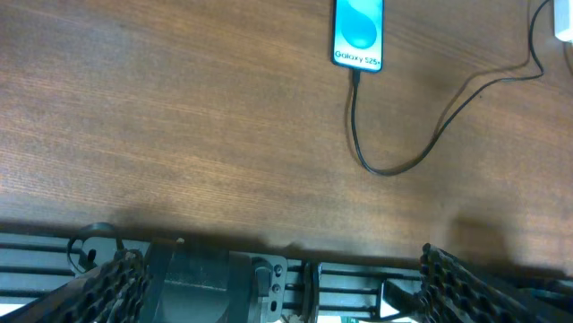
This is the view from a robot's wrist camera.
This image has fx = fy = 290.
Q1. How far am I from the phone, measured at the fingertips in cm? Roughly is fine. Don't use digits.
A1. thirty-nine centimetres

